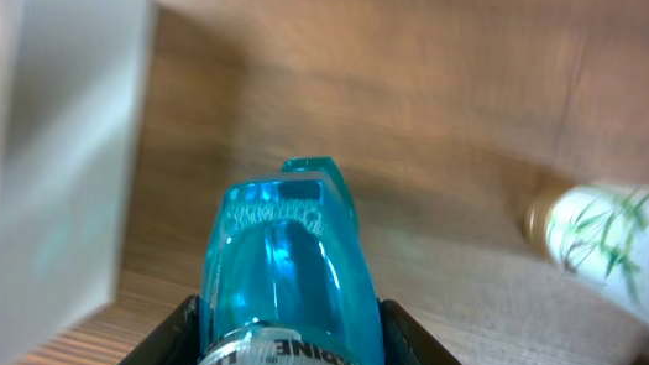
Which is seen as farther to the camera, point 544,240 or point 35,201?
point 544,240

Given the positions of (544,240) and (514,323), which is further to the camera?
(514,323)

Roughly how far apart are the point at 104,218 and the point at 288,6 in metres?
0.159

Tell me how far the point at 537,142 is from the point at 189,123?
7.84 inches

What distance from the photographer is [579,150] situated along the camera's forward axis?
228 millimetres

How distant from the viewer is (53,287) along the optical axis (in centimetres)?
18.1

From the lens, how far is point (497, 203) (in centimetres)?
23.1

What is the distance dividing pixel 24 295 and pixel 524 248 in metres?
0.249

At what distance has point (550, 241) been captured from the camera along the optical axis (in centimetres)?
20.1

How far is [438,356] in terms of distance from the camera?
0.217ft

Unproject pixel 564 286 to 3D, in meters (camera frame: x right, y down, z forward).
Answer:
(0.134, 0.058, 0.233)

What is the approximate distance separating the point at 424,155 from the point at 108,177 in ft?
0.576

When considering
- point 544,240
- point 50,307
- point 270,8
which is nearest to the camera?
point 50,307

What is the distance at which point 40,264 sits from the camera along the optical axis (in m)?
0.168

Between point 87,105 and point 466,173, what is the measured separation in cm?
20.0

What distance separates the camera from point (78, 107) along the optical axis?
174mm

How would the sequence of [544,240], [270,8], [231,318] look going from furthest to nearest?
1. [270,8]
2. [544,240]
3. [231,318]

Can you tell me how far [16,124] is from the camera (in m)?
0.140

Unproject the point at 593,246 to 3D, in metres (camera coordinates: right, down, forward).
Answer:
(0.108, 0.026, 0.167)

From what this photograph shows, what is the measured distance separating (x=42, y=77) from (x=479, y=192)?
21.9 centimetres

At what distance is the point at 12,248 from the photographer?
0.491 feet

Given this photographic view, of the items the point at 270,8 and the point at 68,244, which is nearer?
the point at 68,244

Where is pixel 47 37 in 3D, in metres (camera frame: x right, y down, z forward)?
(-0.109, -0.057, 0.148)
